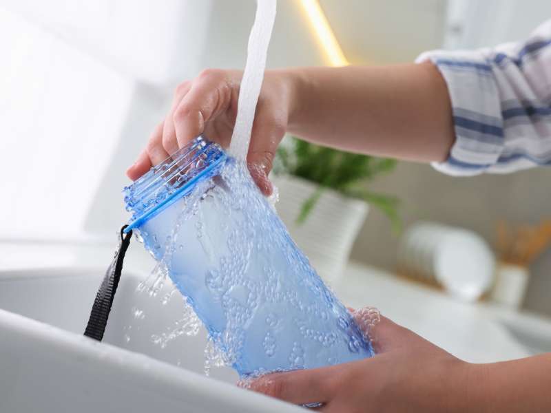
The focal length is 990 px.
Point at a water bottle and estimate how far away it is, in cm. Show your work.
Position in the image: (238, 265)
Edges: (156, 168), (325, 364)
Apparent size = √((325 - 156)² + (364 - 168)²) = 259 px
Actual size ≈ 14.5 cm
Depth = focal length · actual size / apparent size = 990 · 14.5 / 259 = 55.4 cm
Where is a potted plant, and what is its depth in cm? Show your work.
Position in the image: (328, 199)
Edges: (314, 144), (340, 274)
Apparent size = √((340 - 314)² + (274 - 144)²) = 133 px
Actual size ≈ 19.0 cm
Depth = focal length · actual size / apparent size = 990 · 19.0 / 133 = 141.4 cm
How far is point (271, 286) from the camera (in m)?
0.547
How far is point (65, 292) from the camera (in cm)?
72.4
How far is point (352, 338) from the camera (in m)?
0.568
